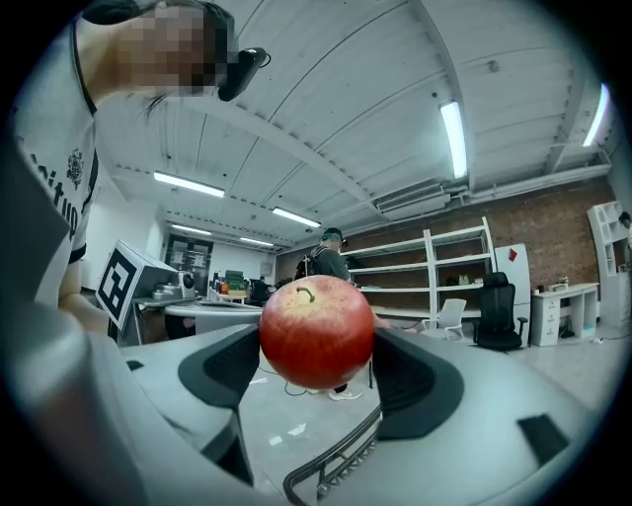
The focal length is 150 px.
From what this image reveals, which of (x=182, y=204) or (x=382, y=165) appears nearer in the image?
(x=382, y=165)

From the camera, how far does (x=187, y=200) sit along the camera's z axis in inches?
103.72

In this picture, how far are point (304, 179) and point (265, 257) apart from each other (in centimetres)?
416.6

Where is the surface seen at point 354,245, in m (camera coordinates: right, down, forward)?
(0.973, -0.180, 3.845)

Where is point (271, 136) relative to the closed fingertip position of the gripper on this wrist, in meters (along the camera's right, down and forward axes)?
(-0.497, -1.320, 1.246)

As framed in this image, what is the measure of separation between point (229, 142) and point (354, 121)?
60.50 inches

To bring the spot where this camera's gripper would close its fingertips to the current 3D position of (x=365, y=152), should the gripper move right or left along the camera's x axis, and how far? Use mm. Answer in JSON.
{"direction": "right", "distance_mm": 654}

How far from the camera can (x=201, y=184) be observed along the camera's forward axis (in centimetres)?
174.1

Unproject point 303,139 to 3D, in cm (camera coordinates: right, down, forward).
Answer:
(-16.3, -137.0, 155.5)

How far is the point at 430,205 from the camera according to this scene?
2.266 metres

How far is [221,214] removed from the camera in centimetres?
347.8

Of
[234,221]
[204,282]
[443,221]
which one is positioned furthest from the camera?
[204,282]

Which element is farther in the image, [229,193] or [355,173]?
[229,193]

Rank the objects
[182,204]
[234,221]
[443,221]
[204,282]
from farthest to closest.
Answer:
[204,282] > [234,221] > [182,204] > [443,221]

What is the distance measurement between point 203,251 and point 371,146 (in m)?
5.952

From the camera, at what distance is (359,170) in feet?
6.750

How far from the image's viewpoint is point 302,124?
52.86 inches

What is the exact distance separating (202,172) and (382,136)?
2717 mm

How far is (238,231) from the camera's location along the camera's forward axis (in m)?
4.463

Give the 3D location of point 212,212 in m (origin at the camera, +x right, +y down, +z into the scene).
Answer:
(-2.690, -1.019, 3.319)

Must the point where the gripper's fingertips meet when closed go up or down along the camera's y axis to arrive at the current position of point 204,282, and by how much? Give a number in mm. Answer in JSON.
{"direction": "down", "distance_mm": 1032}

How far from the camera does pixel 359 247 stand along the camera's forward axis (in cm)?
369.8

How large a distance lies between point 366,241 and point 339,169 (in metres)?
2.016

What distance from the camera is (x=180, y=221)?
341.9cm

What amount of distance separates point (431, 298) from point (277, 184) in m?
3.089

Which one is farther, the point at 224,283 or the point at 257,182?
the point at 224,283

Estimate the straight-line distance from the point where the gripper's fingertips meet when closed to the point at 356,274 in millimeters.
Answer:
3575
